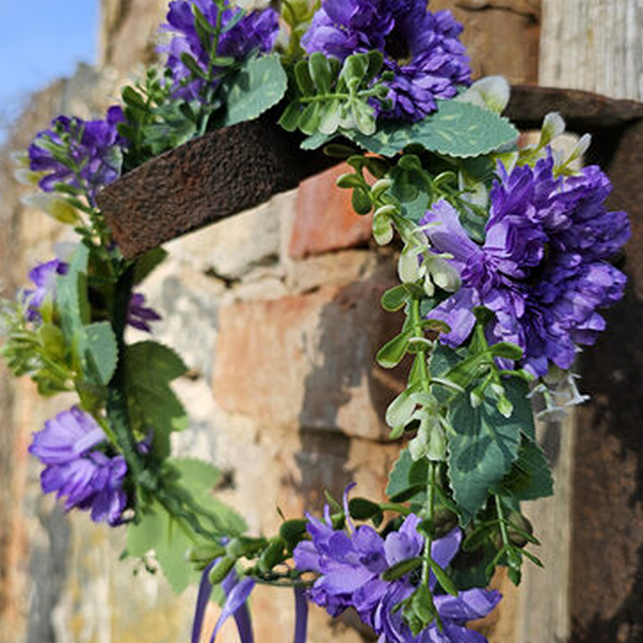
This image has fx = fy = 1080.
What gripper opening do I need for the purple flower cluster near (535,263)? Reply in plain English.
Probably around 56 millimetres.

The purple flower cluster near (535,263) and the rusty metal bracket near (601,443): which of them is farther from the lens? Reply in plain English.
The more distant is the rusty metal bracket.

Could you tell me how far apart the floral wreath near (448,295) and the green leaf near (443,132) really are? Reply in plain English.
Approximately 48 millimetres.

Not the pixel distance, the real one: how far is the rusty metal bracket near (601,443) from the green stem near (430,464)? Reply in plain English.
They're about 108 millimetres apart.

